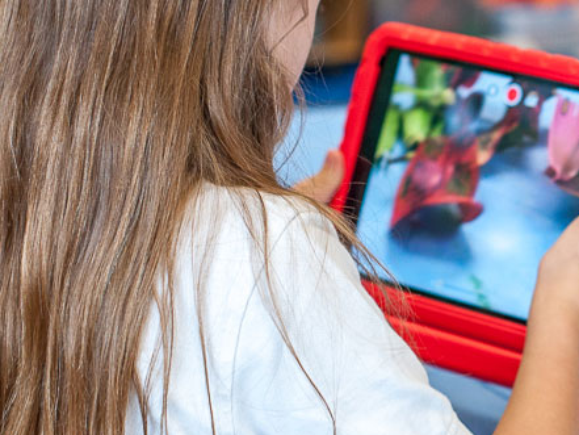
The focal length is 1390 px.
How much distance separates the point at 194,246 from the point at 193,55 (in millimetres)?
101

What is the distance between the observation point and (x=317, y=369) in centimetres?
71

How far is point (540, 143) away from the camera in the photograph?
3.02 ft

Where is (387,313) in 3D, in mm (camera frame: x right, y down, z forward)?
(67, 65, 948)

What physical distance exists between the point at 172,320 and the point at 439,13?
11.7 ft

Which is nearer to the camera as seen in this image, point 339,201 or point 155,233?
point 155,233

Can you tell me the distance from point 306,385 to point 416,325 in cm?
24

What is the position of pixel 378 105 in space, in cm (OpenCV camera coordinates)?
(6, -8, 97)

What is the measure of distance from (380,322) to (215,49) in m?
0.17

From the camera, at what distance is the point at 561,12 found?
430 centimetres

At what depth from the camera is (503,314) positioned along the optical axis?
92 centimetres

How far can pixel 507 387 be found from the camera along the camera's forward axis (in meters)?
0.96

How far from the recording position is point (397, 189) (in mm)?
956

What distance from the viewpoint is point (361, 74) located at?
0.97 meters

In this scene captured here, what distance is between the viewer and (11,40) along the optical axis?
748 mm

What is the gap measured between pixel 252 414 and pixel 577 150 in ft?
1.02

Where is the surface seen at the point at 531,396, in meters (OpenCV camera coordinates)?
(0.14, 0.10, 0.80)

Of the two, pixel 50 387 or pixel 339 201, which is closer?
pixel 50 387

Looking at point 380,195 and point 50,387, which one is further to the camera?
point 380,195

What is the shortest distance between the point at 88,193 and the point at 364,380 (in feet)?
0.57

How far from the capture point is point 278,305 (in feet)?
2.33
